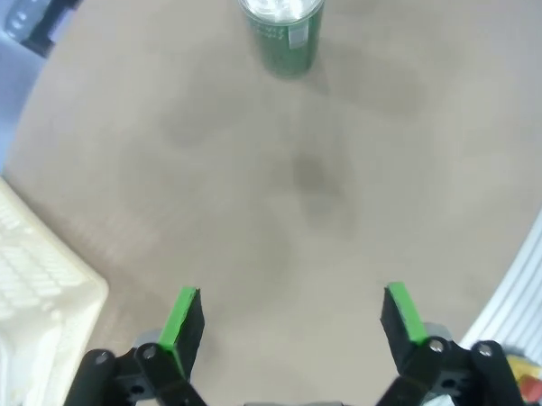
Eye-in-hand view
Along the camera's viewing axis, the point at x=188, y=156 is 31.2 centimetres out.
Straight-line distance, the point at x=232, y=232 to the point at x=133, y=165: 12.5 centimetres.
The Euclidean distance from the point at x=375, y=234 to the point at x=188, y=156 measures 19.5 centimetres.
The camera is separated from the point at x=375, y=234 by 29.9 centimetres.
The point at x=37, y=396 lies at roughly 25.7 centimetres from the camera.
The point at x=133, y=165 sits 31.9 centimetres from the camera.
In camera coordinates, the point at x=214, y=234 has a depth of 31.5 centimetres.
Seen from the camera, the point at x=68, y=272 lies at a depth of 30.4 centimetres.
